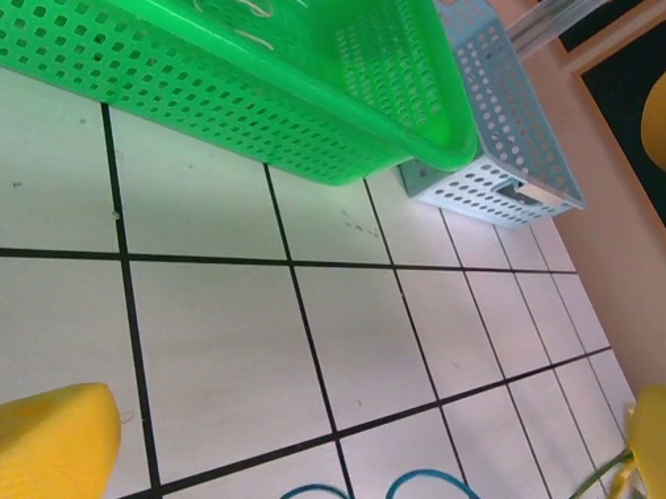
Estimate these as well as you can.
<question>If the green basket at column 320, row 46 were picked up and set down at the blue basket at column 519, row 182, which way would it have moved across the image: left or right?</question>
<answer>right</answer>
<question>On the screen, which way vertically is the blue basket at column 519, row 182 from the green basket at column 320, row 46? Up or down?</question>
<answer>down</answer>
